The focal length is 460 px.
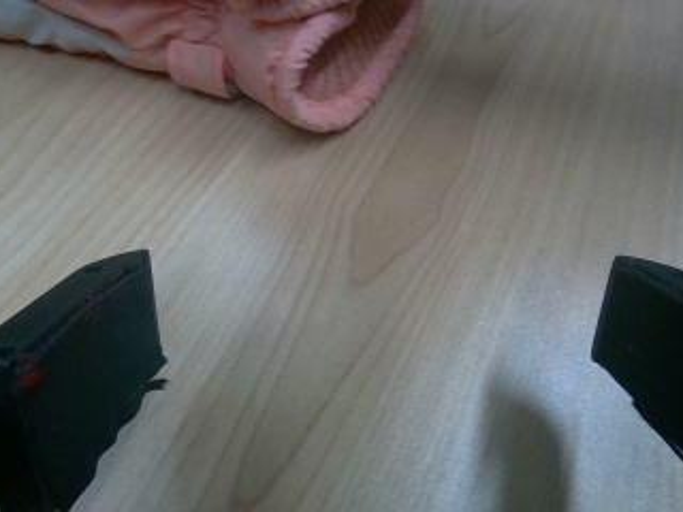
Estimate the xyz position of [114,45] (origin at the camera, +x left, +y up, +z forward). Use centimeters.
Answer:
(8.2, 7.6, 16.4)

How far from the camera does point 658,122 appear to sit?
0.160 metres

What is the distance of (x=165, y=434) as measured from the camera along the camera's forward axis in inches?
3.91

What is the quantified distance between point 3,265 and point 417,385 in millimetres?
113

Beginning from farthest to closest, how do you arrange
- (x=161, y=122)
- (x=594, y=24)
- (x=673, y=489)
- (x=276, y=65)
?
(x=594, y=24) → (x=161, y=122) → (x=276, y=65) → (x=673, y=489)

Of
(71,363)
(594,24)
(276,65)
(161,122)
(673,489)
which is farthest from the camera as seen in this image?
(594,24)

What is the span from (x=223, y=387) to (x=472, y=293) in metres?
0.066

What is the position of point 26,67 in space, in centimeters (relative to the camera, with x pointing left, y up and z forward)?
(11.9, 7.1, 17.0)

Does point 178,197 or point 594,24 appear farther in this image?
point 594,24

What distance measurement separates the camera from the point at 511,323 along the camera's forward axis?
11.6 centimetres

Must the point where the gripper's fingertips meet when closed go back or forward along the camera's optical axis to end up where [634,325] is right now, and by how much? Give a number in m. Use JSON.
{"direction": "back", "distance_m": 0.033}

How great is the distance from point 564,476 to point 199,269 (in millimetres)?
98

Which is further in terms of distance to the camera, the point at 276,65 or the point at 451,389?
the point at 276,65

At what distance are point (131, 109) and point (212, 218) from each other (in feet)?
0.194

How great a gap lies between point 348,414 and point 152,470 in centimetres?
4.3

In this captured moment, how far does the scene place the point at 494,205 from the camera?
0.451ft

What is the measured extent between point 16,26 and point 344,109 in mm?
130

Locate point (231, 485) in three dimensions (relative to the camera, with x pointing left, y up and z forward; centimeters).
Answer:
(2.3, -4.7, 9.4)

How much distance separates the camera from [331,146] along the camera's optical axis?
15.0cm

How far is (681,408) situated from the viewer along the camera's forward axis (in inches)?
2.84

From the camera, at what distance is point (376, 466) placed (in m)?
0.097

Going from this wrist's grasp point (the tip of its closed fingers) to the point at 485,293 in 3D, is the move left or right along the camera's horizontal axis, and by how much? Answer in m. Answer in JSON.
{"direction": "right", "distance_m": 0.029}

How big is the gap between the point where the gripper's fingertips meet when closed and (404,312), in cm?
1.2

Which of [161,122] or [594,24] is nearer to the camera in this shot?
[161,122]

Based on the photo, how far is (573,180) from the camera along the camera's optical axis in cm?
14.4

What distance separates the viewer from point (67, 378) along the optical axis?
0.062 metres

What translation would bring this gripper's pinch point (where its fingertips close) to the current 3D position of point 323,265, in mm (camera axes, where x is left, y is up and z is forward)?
(13, 4, 12)
